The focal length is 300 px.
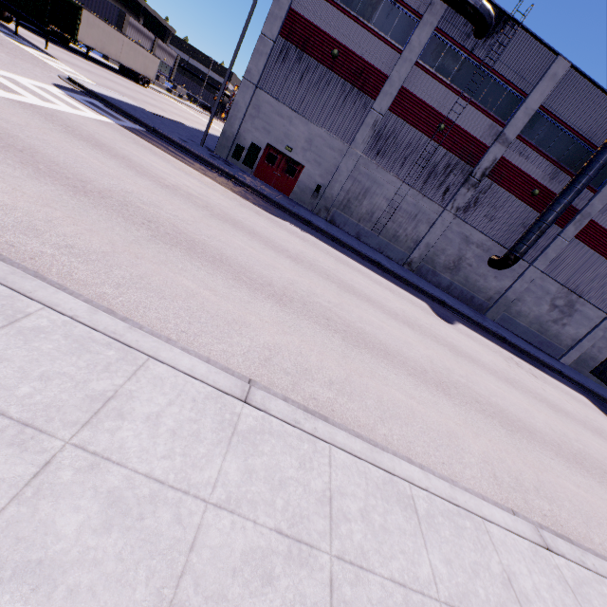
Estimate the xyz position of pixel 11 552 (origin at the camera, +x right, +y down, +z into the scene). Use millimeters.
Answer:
(-1769, 1510, 1841)

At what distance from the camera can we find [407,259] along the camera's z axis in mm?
23141

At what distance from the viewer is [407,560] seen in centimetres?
316

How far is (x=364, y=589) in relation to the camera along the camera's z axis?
2.71 meters

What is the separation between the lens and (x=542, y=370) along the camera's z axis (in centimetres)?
1880

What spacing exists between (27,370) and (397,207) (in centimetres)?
2227

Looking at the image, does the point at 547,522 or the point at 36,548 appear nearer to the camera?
the point at 36,548

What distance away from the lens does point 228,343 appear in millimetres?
5008

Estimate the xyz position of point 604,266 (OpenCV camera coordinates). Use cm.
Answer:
(2228, -277, 2245)

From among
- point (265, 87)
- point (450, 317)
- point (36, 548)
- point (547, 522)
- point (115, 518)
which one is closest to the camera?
point (36, 548)

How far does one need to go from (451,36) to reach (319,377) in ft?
74.8

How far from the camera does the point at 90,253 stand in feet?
16.7

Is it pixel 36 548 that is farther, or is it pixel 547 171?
pixel 547 171

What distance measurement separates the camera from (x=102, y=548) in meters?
2.06

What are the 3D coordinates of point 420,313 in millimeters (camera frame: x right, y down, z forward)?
(5530, 470, 14328)

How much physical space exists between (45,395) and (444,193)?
23.8m

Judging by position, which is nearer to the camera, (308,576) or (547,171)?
(308,576)

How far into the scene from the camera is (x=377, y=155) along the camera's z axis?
20.7 metres

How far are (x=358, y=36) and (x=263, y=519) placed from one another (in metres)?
24.0

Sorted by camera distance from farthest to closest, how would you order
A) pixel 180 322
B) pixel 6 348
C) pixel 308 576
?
1. pixel 180 322
2. pixel 6 348
3. pixel 308 576

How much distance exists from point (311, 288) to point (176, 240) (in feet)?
13.2

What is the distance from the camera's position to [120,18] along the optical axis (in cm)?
4209

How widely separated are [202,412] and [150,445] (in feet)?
2.14
